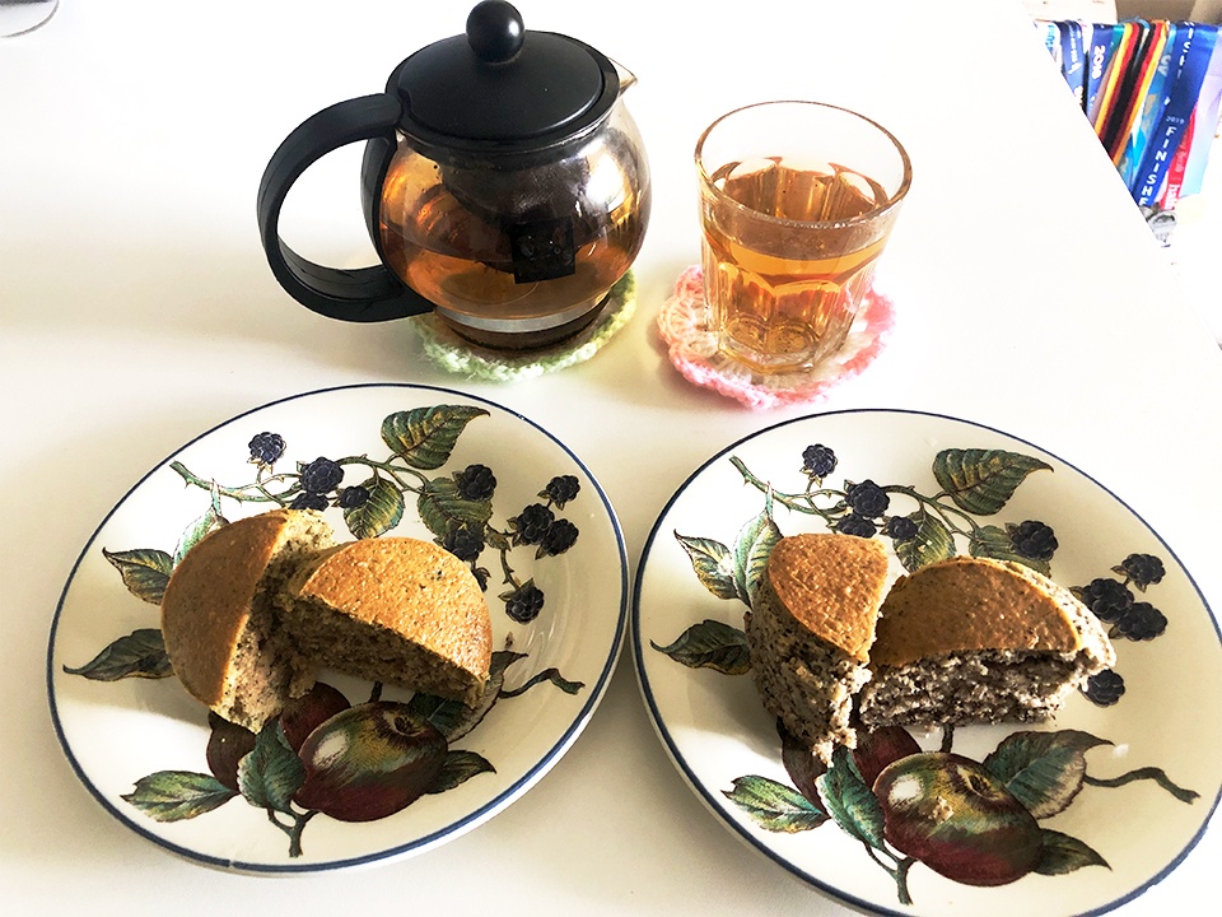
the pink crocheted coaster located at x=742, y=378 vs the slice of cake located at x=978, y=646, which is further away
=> My answer is the pink crocheted coaster.
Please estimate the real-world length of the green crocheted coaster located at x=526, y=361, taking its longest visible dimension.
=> Around 8.4 cm long.
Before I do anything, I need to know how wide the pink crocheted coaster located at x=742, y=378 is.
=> Close to 8.6 cm.
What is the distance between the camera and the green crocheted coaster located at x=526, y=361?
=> Somewhere near 57.9 cm.
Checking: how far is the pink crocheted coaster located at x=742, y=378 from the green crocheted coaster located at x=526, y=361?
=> Somewhere around 8.9 cm.
